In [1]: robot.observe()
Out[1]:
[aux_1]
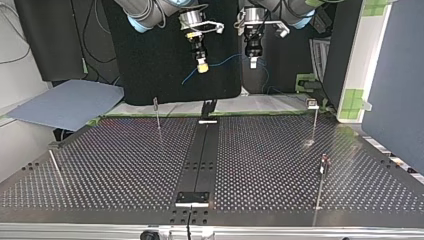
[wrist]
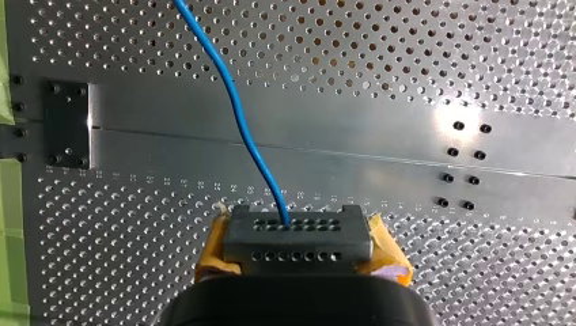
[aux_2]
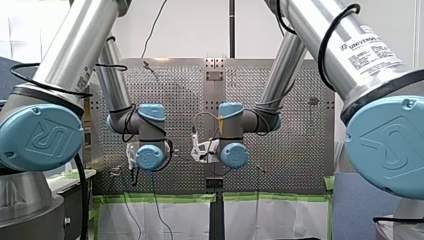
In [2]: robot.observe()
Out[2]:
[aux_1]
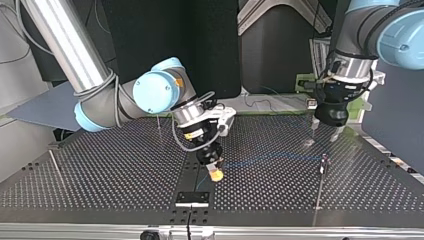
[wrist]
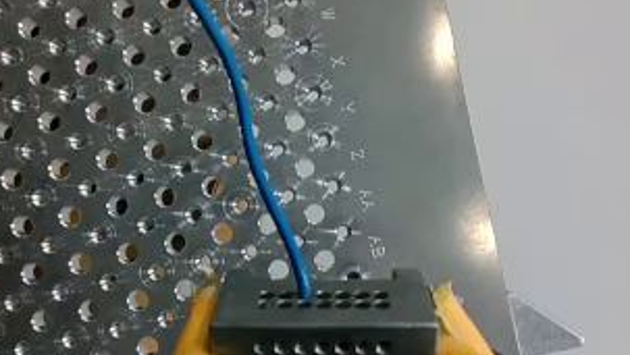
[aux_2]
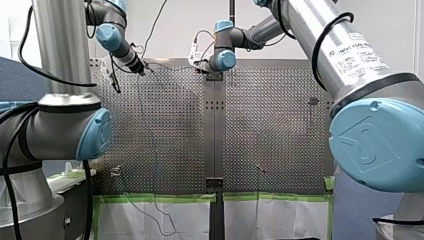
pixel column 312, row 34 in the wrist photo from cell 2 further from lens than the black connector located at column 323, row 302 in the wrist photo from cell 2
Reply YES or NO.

YES.

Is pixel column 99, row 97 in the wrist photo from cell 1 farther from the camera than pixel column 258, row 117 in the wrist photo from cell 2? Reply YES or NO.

YES.

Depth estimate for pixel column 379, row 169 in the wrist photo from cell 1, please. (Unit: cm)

47.4 centimeters.

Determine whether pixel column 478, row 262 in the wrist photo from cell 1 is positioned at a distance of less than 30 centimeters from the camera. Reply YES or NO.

NO.

